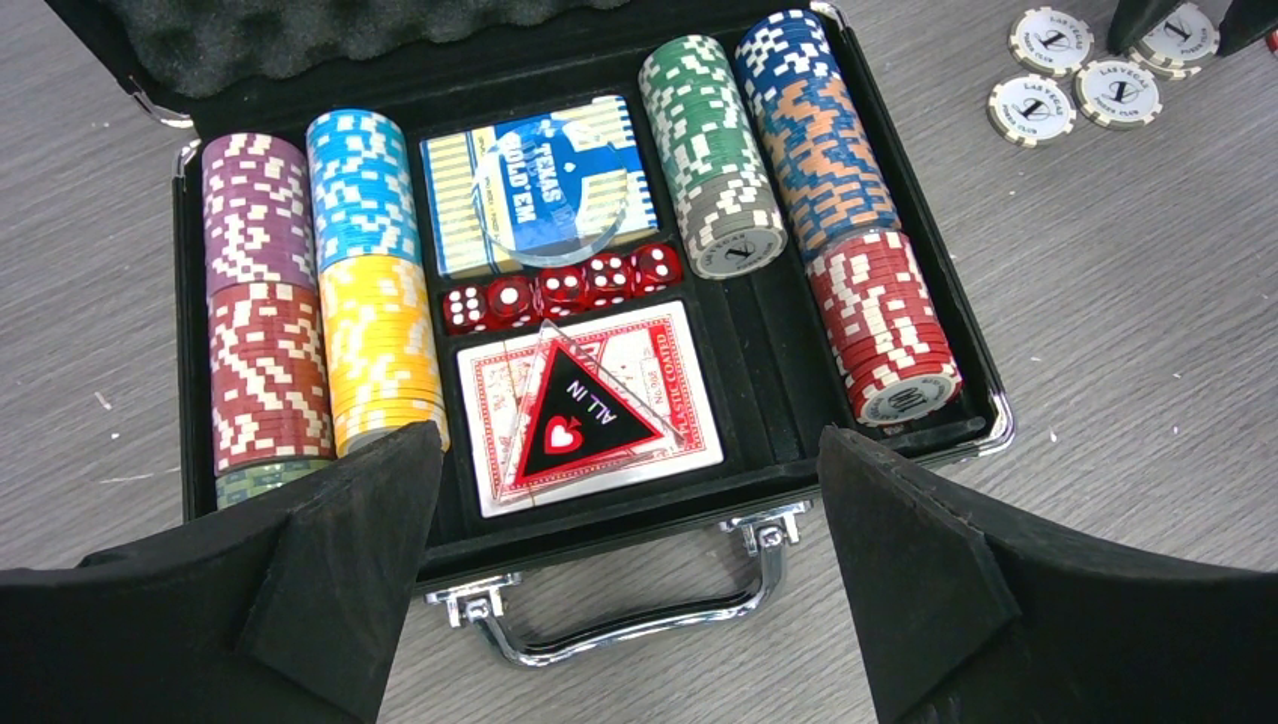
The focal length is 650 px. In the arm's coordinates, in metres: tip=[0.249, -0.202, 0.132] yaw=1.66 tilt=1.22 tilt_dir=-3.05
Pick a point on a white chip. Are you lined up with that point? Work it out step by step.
White chip: pixel (1031, 109)
Going straight down, the gripper lands at: (634, 495)
Offset right in the image ~ 0.188 m
Offset up in the image ~ 0.182 m
Image right, in the arm's axes = (cos(yaw), sin(yaw)) = (cos(1.66), sin(1.66)) = (-0.089, 0.996)
Image up, in the arm's axes = (-sin(yaw), cos(yaw)) = (-0.996, -0.089)
Move = offset right * image right + offset up * image up = 0.188 * (-0.089, 0.996) + 0.182 * (-0.996, -0.089) = (-0.198, 0.171) m
New position = tip + move = (0.249, -0.202) + (-0.198, 0.171) = (0.051, -0.031) m
Length of the move = sqrt((-0.198)**2 + 0.171**2) = 0.262 m
Lined up (within 0.02 m)? 0.262 >= 0.02, so no
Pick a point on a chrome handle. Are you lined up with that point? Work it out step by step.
Chrome handle: pixel (769, 528)
Going straight down, the gripper lands at: (634, 495)
Offset right in the image ~ 0.047 m
Offset up in the image ~ -0.011 m
Image right, in the arm's axes = (cos(yaw), sin(yaw)) = (cos(1.66), sin(1.66)) = (-0.089, 0.996)
Image up, in the arm's axes = (-sin(yaw), cos(yaw)) = (-0.996, -0.089)
Move = offset right * image right + offset up * image up = 0.047 * (-0.089, 0.996) + (-0.011) * (-0.996, -0.089) = (0.007, 0.048) m
New position = tip + move = (0.249, -0.202) + (0.007, 0.048) = (0.256, -0.154) m
Length of the move = sqrt(0.007**2 + 0.048**2) = 0.049 m
Lined up (within 0.02 m)? 0.049 >= 0.02, so no
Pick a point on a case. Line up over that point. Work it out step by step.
Case: pixel (525, 59)
Going straight down, the gripper lands at: (634, 495)
Offset right in the image ~ -0.045 m
Offset up in the image ~ 0.182 m
Image right, in the arm's axes = (cos(yaw), sin(yaw)) = (cos(1.66), sin(1.66)) = (-0.089, 0.996)
Image up, in the arm's axes = (-sin(yaw), cos(yaw)) = (-0.996, -0.089)
Move = offset right * image right + offset up * image up = -0.045 * (-0.089, 0.996) + 0.182 * (-0.996, -0.089) = (-0.177, -0.061) m
New position = tip + move = (0.249, -0.202) + (-0.177, -0.061) = (0.072, -0.263) m
Length of the move = sqrt((-0.177)**2 + (-0.061)**2) = 0.187 m
Lined up to begin with (within 0.02 m)? 0.187 >= 0.02, so no
